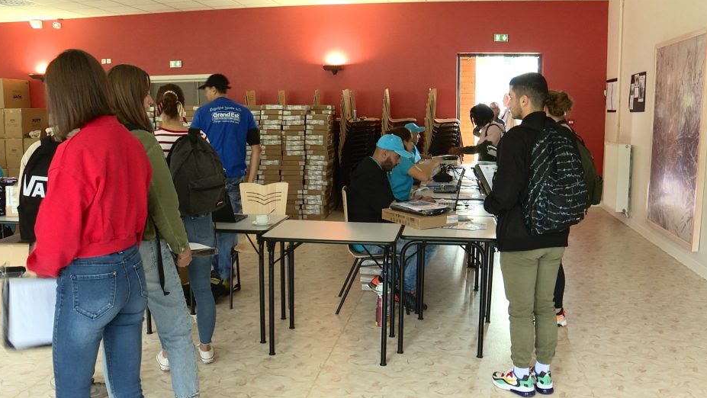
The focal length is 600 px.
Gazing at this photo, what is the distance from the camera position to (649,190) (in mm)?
6469

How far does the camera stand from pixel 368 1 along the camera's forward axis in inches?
342

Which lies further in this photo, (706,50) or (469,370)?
(706,50)

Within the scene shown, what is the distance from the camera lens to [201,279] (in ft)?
10.2

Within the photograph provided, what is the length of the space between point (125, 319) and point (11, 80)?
9.56 m

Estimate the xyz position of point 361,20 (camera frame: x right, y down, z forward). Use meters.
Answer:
(0.12, -2.66, 8.89)

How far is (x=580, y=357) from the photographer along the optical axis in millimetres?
3405

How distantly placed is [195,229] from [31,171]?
1024 mm

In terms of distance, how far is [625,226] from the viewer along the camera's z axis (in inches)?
286

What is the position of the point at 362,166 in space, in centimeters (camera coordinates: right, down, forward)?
(6, -21, 385)

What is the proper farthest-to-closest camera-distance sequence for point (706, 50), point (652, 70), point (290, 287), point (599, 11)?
1. point (599, 11)
2. point (652, 70)
3. point (706, 50)
4. point (290, 287)

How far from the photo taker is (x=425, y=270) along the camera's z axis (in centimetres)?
529

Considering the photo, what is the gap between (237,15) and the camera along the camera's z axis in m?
9.20

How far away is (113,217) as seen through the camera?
5.98 feet

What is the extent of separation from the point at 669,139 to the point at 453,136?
302cm

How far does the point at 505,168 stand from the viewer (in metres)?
2.75

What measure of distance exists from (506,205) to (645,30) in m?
5.24

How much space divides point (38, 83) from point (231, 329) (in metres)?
8.41

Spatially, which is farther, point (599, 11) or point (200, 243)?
point (599, 11)

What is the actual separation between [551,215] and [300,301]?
223 centimetres

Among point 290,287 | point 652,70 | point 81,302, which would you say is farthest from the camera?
point 652,70

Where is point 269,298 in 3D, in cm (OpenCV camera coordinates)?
(-47, 56, 337)

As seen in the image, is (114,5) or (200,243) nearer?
(200,243)
